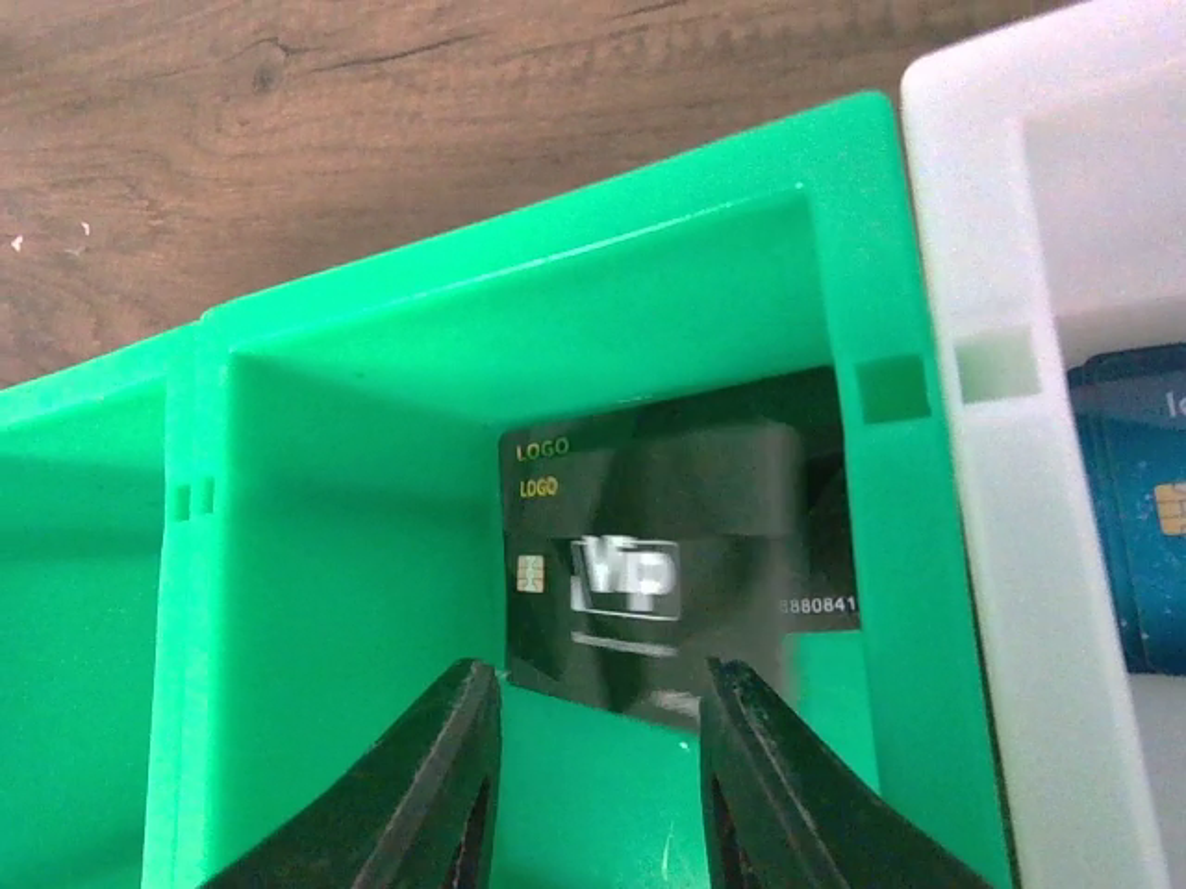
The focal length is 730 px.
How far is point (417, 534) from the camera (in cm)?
16.1
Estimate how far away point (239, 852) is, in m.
0.117
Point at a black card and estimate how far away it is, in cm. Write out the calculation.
Pixel: (677, 538)
Edge pixels: (661, 400), (690, 730)
Apparent size = √((690 − 661)² + (730 − 400)²) = 331 px
Actual size ≈ 7.2 cm
Distance from the camera = focal length × actual size ÷ apparent size = 730 × 7.2 ÷ 331 = 15.9 cm
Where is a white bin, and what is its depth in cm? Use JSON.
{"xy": [983, 538], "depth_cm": 6.9}
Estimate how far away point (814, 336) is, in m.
0.132
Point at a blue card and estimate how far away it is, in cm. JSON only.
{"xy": [1135, 510], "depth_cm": 12.2}
